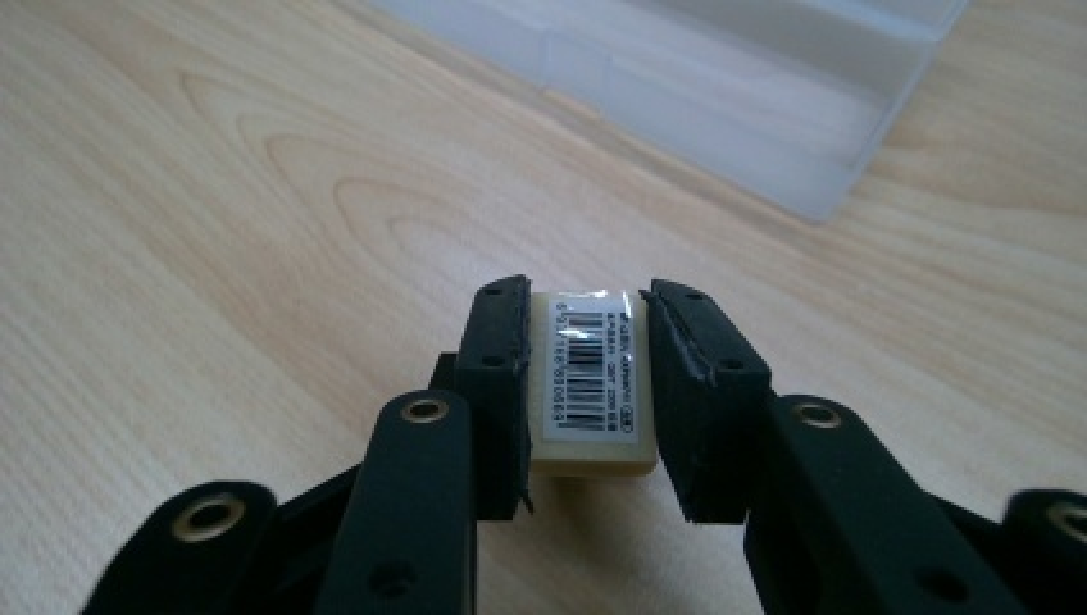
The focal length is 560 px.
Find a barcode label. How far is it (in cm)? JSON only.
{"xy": [590, 393], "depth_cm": 9.2}
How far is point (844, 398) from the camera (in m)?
0.124
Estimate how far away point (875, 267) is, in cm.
14.4
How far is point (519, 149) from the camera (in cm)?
16.4
